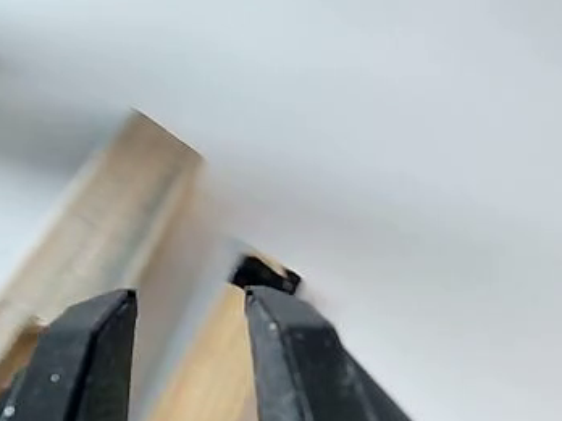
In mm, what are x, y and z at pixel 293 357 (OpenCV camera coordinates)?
(2, 21, 68)

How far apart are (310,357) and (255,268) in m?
0.109

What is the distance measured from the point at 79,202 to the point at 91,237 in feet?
0.044

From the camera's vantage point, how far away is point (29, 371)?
0.061m

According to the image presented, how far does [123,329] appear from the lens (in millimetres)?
83

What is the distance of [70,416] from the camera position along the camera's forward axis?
0.183 ft

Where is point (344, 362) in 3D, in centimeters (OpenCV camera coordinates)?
(0.9, 2.1, 6.9)

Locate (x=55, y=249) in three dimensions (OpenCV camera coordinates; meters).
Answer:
(-0.065, 0.011, 0.134)

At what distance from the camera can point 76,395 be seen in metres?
0.058

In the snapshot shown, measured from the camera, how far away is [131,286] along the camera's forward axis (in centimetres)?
13.6

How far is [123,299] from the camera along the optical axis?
0.086 m

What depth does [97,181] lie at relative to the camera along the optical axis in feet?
0.504

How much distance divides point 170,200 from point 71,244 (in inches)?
1.44

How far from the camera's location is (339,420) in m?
0.060

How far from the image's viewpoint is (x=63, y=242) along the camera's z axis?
136 millimetres
